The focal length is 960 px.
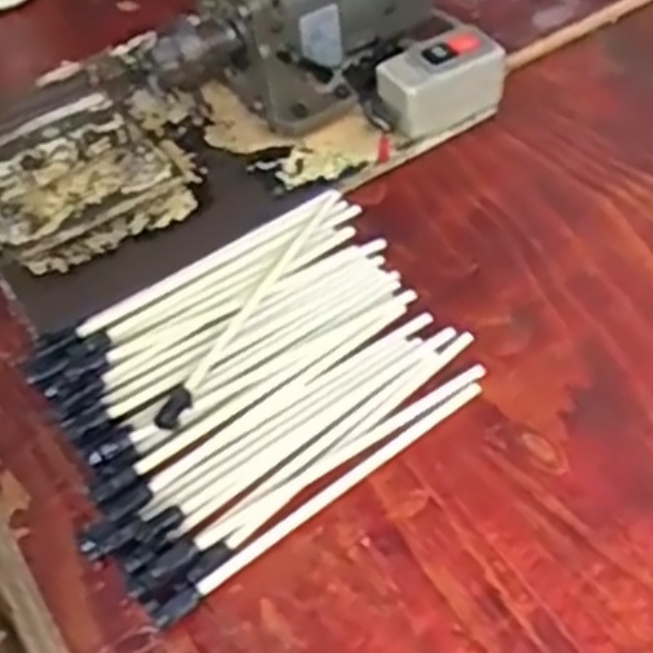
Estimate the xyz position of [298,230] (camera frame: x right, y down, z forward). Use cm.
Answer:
(-1.8, -6.1, 60.5)

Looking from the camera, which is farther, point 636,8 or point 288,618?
point 636,8

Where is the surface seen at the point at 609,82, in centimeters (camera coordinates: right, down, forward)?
(20.7, -17.9, 68.7)

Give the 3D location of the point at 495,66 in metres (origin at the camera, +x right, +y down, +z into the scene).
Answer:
(0.115, -0.178, 0.646)

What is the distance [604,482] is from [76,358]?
290mm

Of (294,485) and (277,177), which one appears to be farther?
(277,177)

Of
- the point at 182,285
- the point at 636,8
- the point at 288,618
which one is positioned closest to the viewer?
the point at 288,618

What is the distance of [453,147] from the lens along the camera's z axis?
663mm

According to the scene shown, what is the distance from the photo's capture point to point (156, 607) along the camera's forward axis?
17.70 inches

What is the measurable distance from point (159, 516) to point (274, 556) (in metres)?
0.059

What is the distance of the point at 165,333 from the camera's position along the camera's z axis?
553mm

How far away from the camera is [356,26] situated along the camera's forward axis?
66.6 cm

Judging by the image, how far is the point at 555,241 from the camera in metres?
0.592

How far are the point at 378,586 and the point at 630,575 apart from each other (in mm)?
117

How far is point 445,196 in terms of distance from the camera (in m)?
0.629

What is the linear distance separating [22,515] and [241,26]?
34.9 cm

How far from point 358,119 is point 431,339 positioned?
0.668ft

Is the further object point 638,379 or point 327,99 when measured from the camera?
point 327,99

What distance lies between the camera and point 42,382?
53.9 cm

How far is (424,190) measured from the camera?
63.3 cm

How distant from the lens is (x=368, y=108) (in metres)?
0.674

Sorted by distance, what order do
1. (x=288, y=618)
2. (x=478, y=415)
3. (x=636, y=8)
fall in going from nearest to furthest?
(x=288, y=618) < (x=478, y=415) < (x=636, y=8)

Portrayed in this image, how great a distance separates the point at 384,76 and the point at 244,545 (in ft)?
1.111
